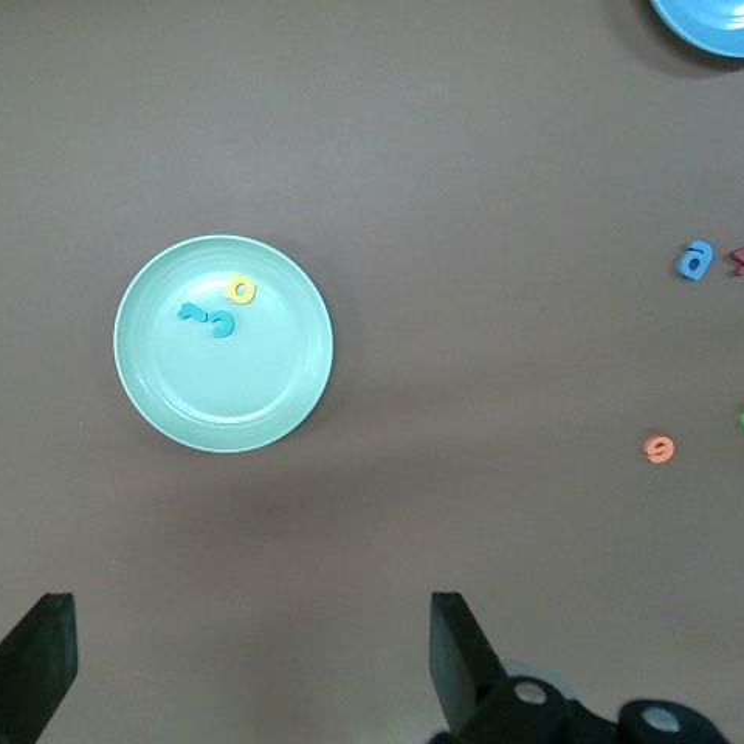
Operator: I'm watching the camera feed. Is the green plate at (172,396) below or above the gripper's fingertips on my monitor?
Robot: above
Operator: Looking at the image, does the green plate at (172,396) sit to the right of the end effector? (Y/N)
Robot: N
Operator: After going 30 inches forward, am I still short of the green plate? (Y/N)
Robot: N
